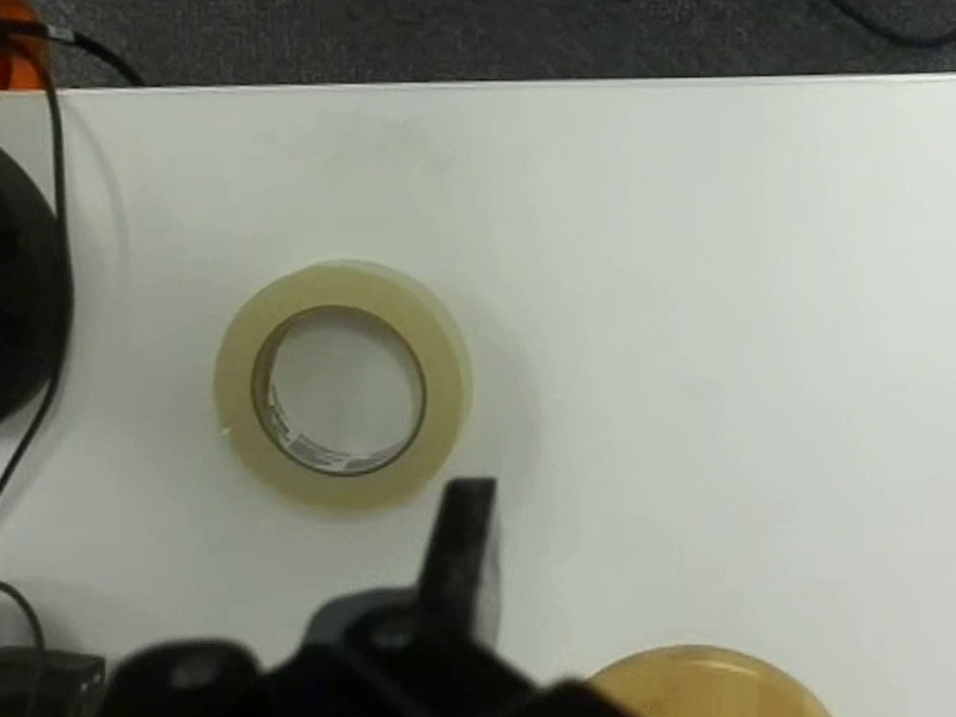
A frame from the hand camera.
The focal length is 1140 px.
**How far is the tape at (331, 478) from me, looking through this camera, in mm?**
527 millimetres

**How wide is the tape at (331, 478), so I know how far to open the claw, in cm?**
11.9 centimetres

